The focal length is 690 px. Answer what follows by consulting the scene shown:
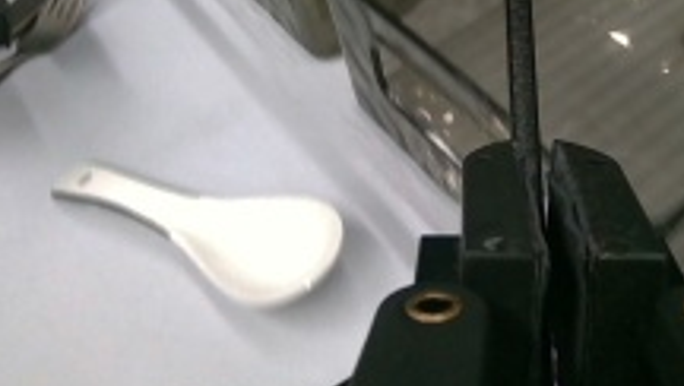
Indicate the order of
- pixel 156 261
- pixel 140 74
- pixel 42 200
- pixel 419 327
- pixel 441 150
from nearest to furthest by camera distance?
pixel 419 327
pixel 441 150
pixel 156 261
pixel 42 200
pixel 140 74

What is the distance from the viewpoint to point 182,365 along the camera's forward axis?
245 mm

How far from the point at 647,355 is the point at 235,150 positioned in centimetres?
23.9

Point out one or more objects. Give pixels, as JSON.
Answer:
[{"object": "black chopstick", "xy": [517, 4]}]

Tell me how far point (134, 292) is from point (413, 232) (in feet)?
0.333

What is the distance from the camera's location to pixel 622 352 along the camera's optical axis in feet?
0.228

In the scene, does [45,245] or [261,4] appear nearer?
[45,245]

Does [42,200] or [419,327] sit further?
[42,200]

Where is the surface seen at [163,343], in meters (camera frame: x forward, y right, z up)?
(0.251, -0.059, -0.050)

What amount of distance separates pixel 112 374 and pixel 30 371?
30 millimetres

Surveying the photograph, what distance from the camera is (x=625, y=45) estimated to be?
0.915 ft

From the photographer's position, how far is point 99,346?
10.06 inches

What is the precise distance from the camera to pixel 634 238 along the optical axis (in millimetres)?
70

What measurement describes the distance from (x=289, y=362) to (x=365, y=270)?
1.56 inches

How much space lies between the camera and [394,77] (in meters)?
0.233

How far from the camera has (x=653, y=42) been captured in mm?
276

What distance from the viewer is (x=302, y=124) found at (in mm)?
293

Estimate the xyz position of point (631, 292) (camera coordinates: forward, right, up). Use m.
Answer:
(0.067, 0.030, -0.010)
